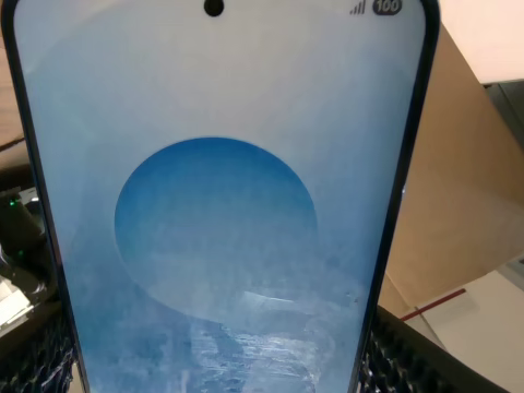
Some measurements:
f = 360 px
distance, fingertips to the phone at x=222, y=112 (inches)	2.2
